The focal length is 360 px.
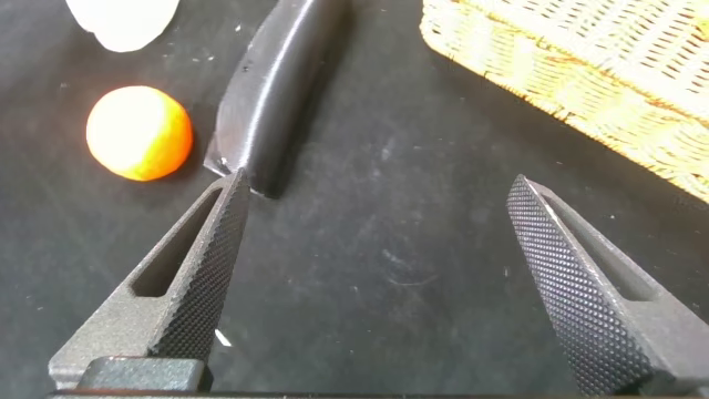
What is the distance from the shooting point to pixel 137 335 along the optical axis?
0.235 feet

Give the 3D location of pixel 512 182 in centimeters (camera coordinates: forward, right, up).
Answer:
(24.1, 10.8, 1.4)

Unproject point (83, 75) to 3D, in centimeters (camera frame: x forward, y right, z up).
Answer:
(36.3, -27.4, 13.0)

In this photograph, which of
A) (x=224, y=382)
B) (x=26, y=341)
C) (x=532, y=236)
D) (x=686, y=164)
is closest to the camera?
(x=532, y=236)

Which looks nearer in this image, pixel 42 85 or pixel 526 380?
pixel 526 380

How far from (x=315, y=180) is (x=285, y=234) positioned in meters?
0.047

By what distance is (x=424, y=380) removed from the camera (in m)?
0.224

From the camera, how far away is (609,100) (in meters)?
0.197

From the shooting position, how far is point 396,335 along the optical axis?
0.773 ft

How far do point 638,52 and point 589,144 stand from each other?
69 mm

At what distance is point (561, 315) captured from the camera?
0.097 m

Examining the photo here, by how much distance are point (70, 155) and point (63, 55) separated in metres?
0.123

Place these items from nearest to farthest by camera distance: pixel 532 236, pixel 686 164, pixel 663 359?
pixel 663 359 < pixel 532 236 < pixel 686 164

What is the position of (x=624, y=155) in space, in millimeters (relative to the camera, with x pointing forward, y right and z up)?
(227, 174, 30)

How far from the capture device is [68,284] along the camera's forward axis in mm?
304

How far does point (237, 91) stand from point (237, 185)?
7.37 inches

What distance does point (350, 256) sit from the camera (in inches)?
10.06

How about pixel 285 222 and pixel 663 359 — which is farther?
pixel 285 222

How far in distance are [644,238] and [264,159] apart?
0.828 feet

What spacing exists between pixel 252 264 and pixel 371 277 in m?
0.091

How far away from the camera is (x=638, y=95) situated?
0.179 metres

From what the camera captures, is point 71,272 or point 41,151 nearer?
point 71,272

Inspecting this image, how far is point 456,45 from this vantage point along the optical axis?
25.4 cm
